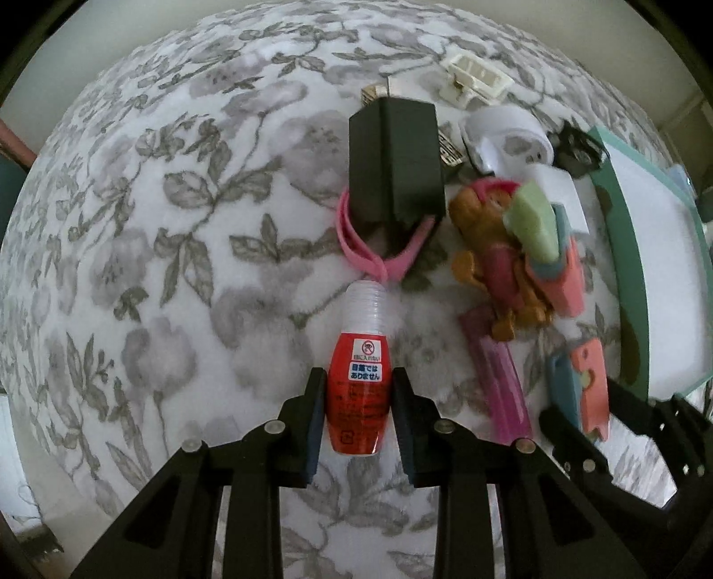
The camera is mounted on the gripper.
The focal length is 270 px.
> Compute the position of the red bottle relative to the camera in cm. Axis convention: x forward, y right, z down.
10.3, 0.2, 2.4
